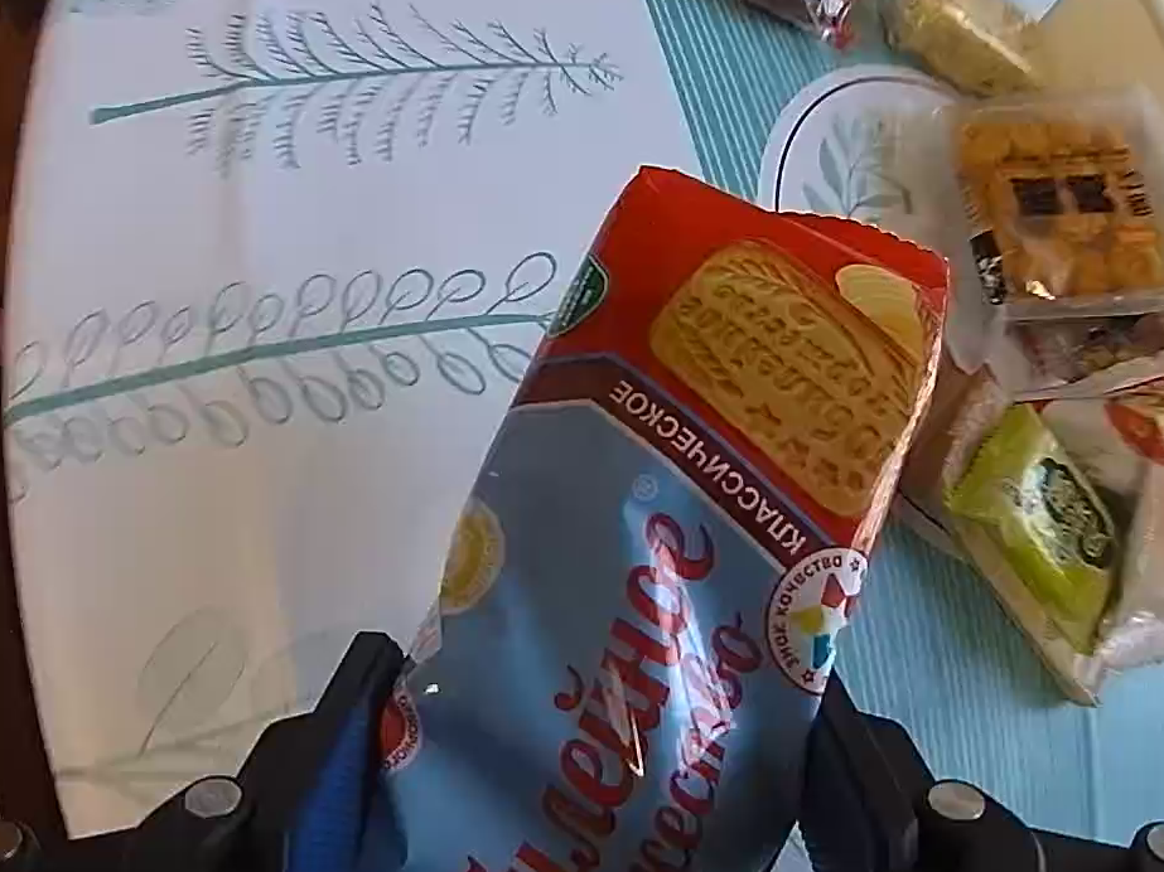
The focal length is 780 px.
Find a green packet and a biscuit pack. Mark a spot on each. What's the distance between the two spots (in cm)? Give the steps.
Green packet: at (1023, 489), depth ≈ 20.9 cm
Biscuit pack: at (603, 705), depth ≈ 9.1 cm
Difference across the image ≈ 13.4 cm
Depth difference = 20.9 - 9.1 = 11.8 cm
Distance = √(difference across the image² + depth difference²) = √(13.4² + 11.8²) = 17.9 cm
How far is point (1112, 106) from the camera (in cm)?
21.7
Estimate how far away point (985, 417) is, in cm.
23.1
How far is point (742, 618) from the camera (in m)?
0.094
